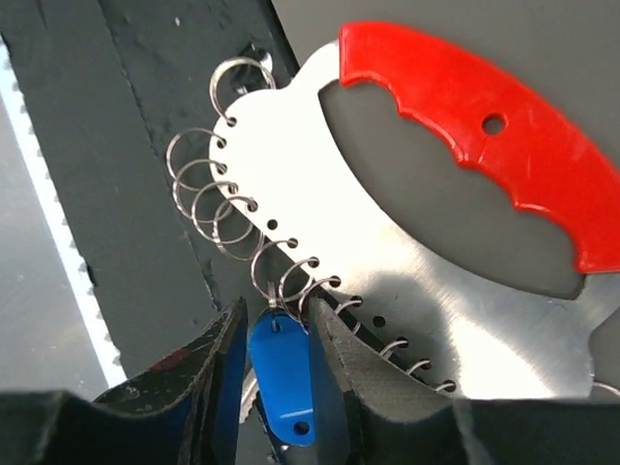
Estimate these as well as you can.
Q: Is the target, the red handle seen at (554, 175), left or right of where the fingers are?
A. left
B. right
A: B
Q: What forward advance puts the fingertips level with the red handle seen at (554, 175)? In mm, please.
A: 19 mm.
